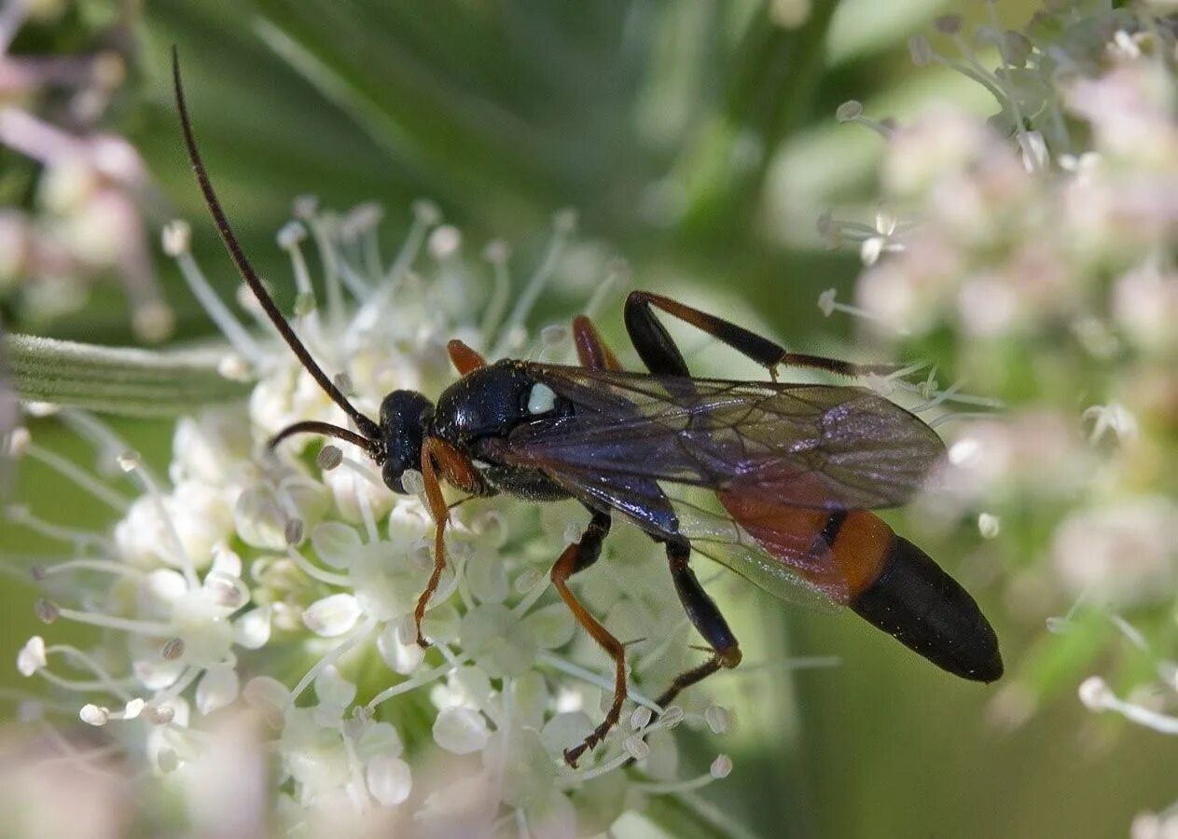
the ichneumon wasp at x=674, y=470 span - 0.019 meters
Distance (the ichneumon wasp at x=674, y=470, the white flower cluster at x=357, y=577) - 0.008 meters
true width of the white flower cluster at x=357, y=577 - 0.016 meters
